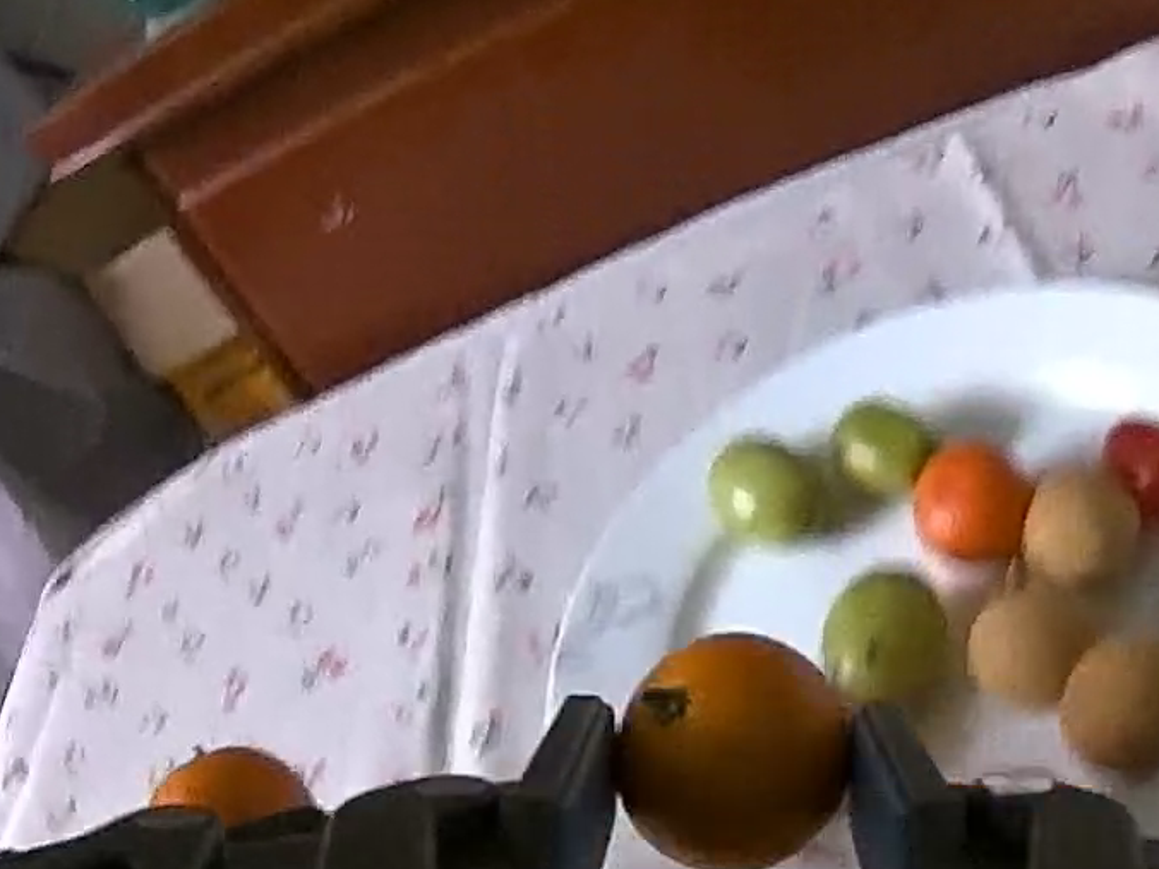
Prompt: I'm wondering whether the orange at (727, 773) is less wide than 40mm. (Y/N)
Response: Y

Prompt: Of the red tomato at (1147, 456) and the orange at (727, 773), which is a longer way from the camera?
Response: The red tomato

Prompt: Estimate the true distance between the orange at (727, 773) and the red tomato at (1147, 456). In mm, please.
Response: 174mm

